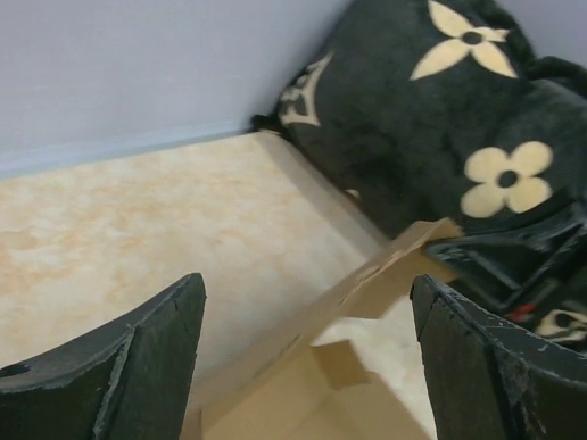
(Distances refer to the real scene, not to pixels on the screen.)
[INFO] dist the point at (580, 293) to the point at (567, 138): 296 mm.
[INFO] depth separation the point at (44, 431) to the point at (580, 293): 260 mm.
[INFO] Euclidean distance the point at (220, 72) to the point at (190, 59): 57 mm.
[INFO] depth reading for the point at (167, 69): 561 mm.
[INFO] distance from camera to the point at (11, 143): 505 mm.
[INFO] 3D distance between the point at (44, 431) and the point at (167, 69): 557 mm.
